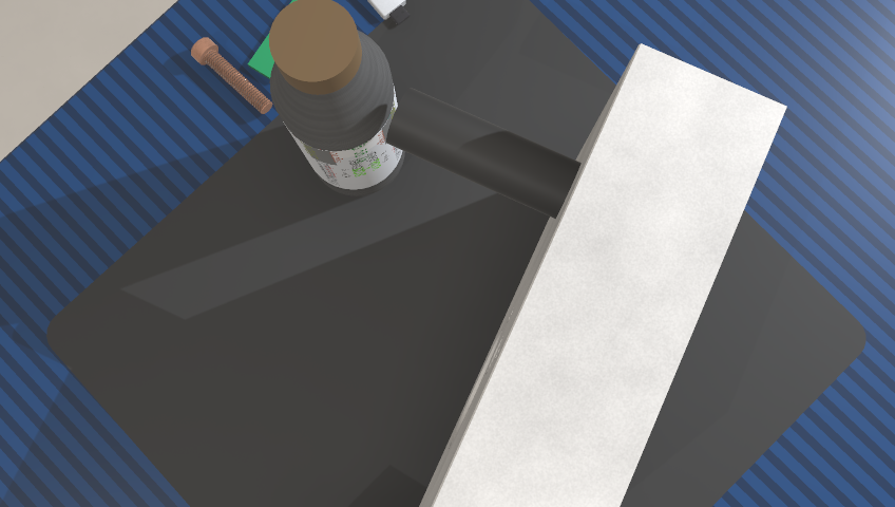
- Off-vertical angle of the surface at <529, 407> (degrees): 90°
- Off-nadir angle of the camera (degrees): 9°
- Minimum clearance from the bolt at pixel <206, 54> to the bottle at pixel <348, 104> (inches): 0.9 in
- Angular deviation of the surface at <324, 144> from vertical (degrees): 2°
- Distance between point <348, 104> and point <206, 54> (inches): 5.7 in
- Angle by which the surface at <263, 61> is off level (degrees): 0°
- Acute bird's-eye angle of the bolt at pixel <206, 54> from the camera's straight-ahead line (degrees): 45°
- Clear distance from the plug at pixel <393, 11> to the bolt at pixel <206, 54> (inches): 2.8 in
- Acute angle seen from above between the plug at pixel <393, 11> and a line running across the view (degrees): 50°
